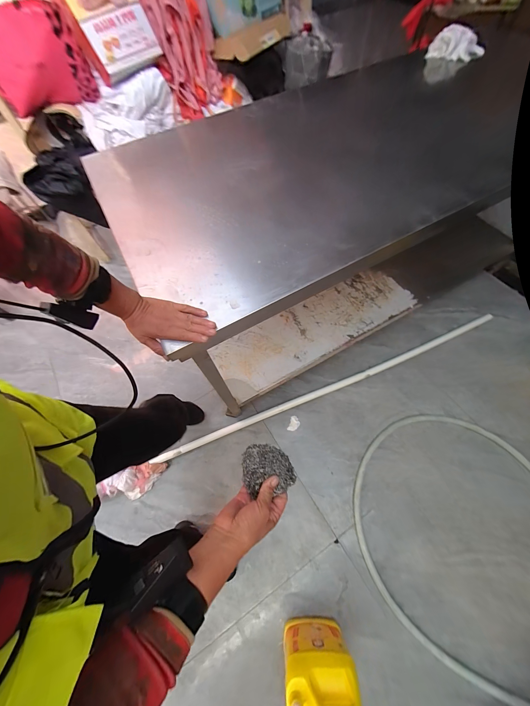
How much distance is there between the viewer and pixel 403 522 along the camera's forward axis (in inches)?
39.37

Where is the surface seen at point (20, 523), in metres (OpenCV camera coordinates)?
(-0.174, 0.121, 0.180)

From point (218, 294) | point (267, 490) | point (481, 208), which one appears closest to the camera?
point (267, 490)

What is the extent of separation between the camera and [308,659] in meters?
0.713

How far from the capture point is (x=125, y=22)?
3.935 ft

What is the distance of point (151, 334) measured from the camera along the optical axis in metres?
0.480

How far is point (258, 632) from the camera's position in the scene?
91.2cm

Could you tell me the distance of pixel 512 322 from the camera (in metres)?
1.397

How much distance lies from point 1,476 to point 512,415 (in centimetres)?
168.1

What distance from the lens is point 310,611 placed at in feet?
3.073

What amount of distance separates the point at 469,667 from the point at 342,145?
1.735 metres

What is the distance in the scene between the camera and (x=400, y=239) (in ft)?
1.912

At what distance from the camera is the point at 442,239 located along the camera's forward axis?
51.83 inches

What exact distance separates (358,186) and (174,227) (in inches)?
19.71

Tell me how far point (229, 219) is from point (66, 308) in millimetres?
420

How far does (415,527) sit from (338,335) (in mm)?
825

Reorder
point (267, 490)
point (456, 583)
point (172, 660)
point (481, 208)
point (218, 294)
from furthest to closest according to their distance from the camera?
point (456, 583), point (481, 208), point (218, 294), point (267, 490), point (172, 660)

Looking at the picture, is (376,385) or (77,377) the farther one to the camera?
(77,377)

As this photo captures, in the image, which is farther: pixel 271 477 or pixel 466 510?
pixel 466 510

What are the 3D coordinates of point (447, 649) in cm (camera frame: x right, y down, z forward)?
(62.7, 102.0, 87.2)

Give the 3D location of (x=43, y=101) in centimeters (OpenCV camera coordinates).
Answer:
(-110.8, -125.8, 126.9)

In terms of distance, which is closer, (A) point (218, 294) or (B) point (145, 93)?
(A) point (218, 294)

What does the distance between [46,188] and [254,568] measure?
2016 millimetres
